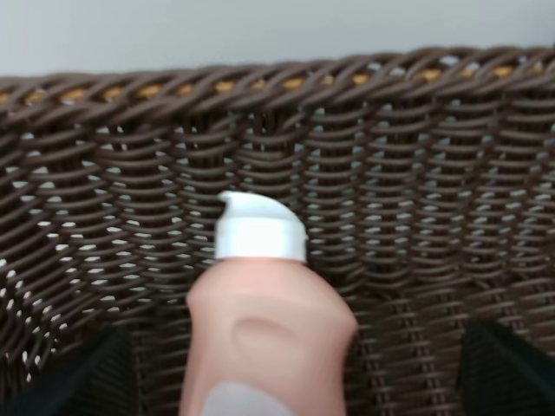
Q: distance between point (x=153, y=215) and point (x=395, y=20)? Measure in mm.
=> Estimated: 207 mm.
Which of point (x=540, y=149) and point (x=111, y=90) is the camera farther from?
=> Point (x=540, y=149) is deeper.
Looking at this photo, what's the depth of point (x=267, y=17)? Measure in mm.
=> Close to 324 mm.
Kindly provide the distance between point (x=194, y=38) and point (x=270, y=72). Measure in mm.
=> Around 148 mm.
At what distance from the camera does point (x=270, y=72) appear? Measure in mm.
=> Around 185 mm.
